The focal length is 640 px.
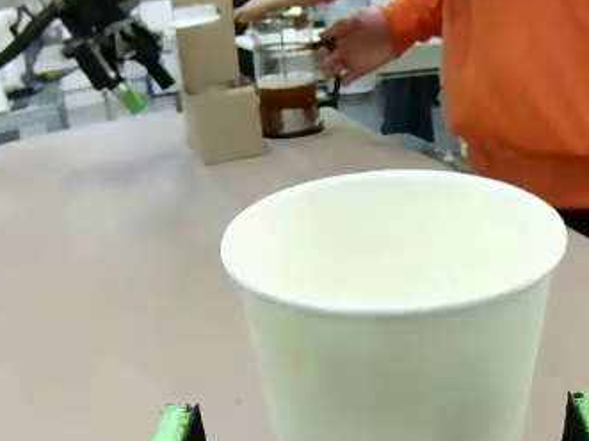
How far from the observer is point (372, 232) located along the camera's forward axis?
0.648ft

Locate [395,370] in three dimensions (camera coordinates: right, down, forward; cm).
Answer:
(2.1, 3.2, 13.3)

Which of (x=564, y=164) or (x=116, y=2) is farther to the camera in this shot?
(x=116, y=2)

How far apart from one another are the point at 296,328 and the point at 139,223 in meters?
0.54

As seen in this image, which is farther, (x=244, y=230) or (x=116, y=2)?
(x=116, y=2)

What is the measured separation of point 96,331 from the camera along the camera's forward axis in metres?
0.45

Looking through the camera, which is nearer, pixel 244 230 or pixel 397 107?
pixel 244 230

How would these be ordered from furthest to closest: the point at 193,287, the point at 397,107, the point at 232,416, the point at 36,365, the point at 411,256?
1. the point at 397,107
2. the point at 193,287
3. the point at 36,365
4. the point at 232,416
5. the point at 411,256

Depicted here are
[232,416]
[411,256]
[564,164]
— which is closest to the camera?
[411,256]

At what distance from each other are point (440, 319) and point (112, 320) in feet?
1.26

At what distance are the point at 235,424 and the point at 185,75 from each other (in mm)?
615

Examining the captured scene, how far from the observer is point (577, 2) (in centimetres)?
53.3

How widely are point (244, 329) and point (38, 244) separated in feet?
0.99

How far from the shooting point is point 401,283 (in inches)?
7.79

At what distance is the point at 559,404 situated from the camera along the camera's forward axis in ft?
1.07

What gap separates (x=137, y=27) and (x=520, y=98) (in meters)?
0.48

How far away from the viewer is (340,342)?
0.13 m

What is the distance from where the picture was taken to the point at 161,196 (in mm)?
726

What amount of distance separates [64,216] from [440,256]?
0.59 m

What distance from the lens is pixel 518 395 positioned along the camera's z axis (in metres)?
0.15

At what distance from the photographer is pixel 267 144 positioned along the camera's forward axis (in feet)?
2.89

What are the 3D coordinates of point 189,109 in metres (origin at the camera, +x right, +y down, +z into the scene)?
(-0.137, -0.144, 0.830)

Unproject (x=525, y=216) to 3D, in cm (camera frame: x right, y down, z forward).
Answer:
(6.3, -0.2, 16.9)
